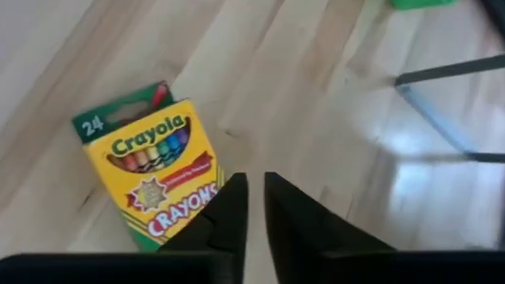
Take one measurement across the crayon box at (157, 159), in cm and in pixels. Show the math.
True size ≈ 7.2 cm
Edges: (106, 188), (205, 133)
Size in the image = √((205 - 106)² + (188 - 133)²) = 113 px
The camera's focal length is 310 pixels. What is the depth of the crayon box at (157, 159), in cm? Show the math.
Distance = focal length × true size / size in the image = 310 × 7.2 / 113 = 19.8 cm
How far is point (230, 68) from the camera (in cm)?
25.8
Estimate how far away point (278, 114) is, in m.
0.28
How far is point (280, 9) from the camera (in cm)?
28.7
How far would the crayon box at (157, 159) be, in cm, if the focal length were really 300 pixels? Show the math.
Distance = focal length × true size / size in the image = 300 × 7.2 / 113 = 19.1 cm
